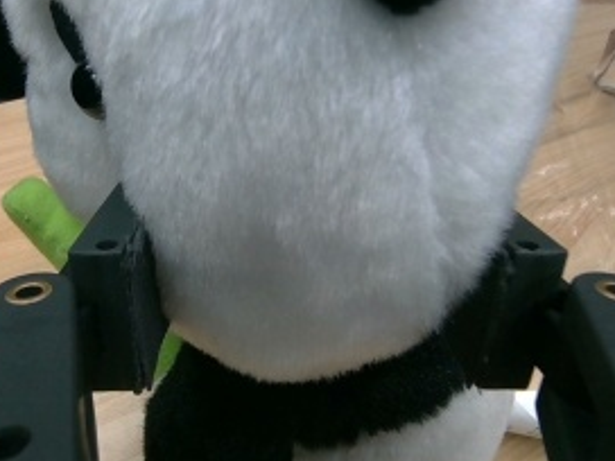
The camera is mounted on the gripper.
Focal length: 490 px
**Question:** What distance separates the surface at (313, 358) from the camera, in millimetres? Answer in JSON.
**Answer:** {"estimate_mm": 86}

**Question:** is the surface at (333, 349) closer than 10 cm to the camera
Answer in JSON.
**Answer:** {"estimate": true}

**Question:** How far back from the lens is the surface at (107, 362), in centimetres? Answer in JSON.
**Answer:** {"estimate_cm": 7.7}

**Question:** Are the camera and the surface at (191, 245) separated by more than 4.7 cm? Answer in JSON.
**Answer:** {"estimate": true}

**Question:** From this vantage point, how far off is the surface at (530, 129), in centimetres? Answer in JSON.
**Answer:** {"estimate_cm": 7.6}

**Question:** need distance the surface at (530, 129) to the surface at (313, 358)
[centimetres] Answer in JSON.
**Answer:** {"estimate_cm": 5.0}

